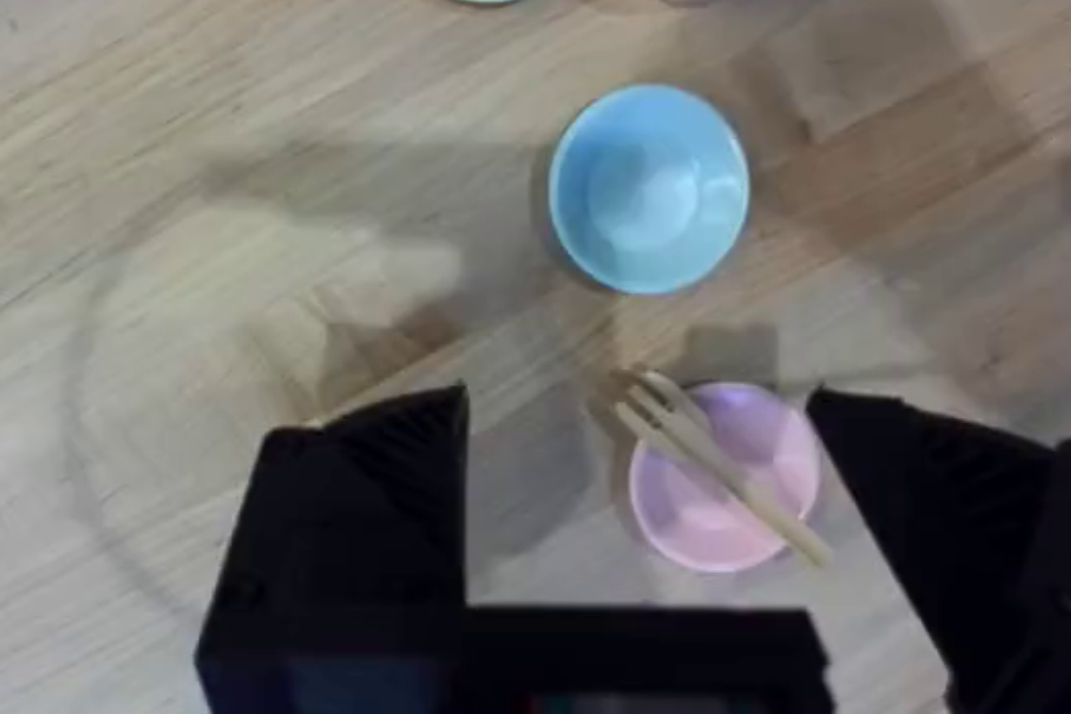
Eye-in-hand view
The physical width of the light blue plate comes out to 80 millimeters.
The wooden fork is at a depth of 303 millimeters.
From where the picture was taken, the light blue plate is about 297 millimeters away.
